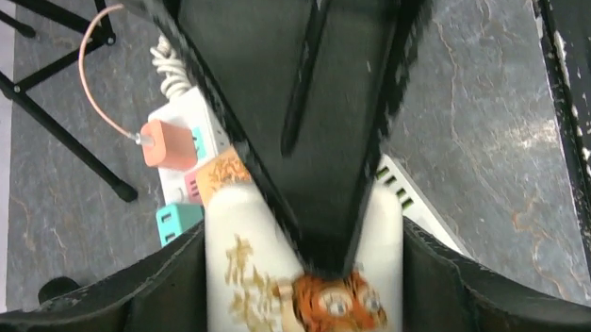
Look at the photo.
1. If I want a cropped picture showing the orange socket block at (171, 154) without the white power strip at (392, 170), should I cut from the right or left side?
right
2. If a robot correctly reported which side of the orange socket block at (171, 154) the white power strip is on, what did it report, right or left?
right
